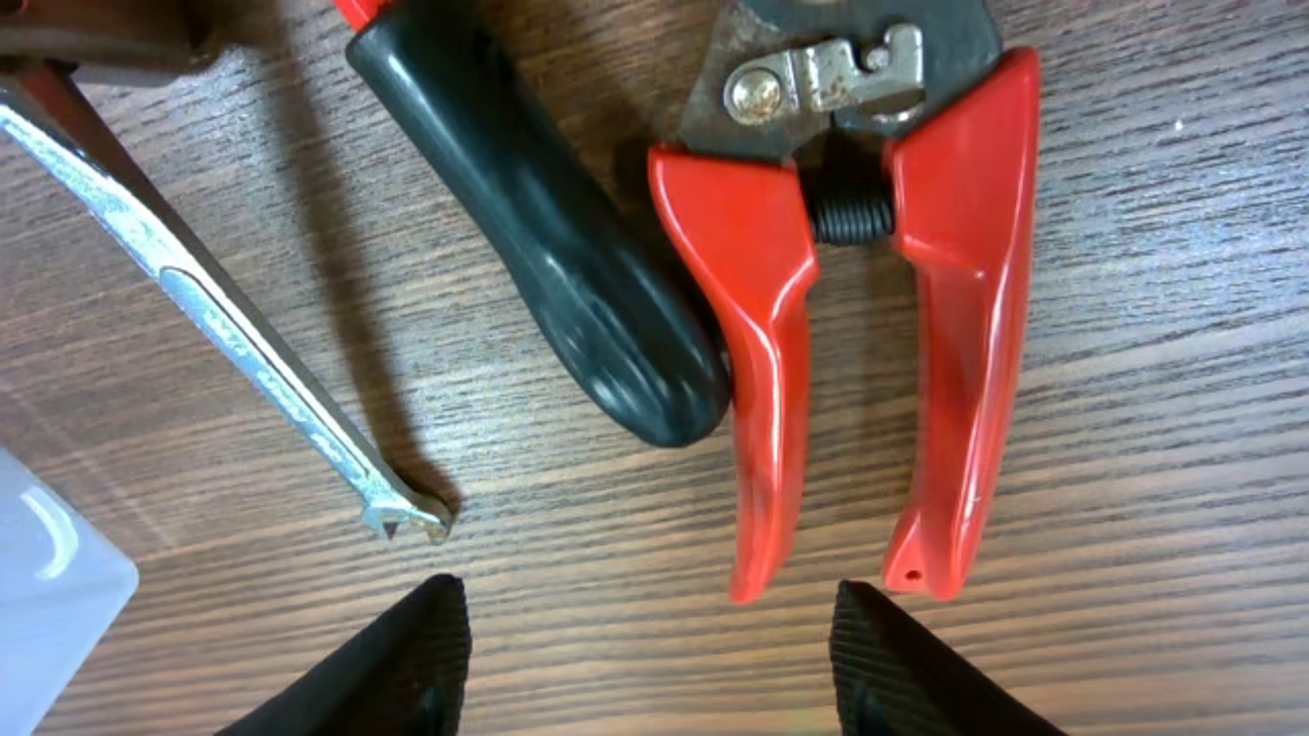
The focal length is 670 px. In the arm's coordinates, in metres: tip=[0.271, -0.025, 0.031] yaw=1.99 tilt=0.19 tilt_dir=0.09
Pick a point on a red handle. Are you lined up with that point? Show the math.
Red handle: at (729, 203)
Going straight down, the gripper lands at: (663, 412)
Gap right in the picture ≈ 0.009 m
Gap up in the picture ≈ 0.049 m
Picture right, in the arm's axes = (cos(yaw), sin(yaw)) = (cos(1.99), sin(1.99)) = (-0.407, 0.913)
Picture up, in the arm's axes = (-sin(yaw), cos(yaw)) = (-0.913, -0.407)
Move = gap right × picture right + gap up × picture up = 0.009 × (-0.407, 0.913) + 0.049 × (-0.913, -0.407) = (-0.048, -0.012) m
Target = tip + move = (0.271, -0.025) + (-0.048, -0.012) = (0.223, -0.037) m
Length of the move = √((-0.048)² + (-0.012)²) = 0.049 m
Lined up (within 0.02 m)? 0.049 ≥ 0.02, so no
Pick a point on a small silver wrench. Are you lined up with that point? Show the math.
Small silver wrench: at (52, 121)
Going straight down, the gripper lands at: (663, 412)
Gap right in the picture ≈ -0.074 m
Gap up in the picture ≈ 0.062 m
Picture right, in the arm's axes = (cos(yaw), sin(yaw)) = (cos(1.99), sin(1.99)) = (-0.407, 0.913)
Picture up, in the arm's axes = (-sin(yaw), cos(yaw)) = (-0.913, -0.407)
Move = gap right × picture right + gap up × picture up = -0.074 × (-0.407, 0.913) + 0.062 × (-0.913, -0.407) = (-0.026, -0.093) m
Target = tip + move = (0.271, -0.025) + (-0.026, -0.093) = (0.245, -0.118) m
Length of the move = √((-0.026)² + (-0.093)²) = 0.097 m
Lined up (within 0.02 m)? 0.097 ≥ 0.02, so no
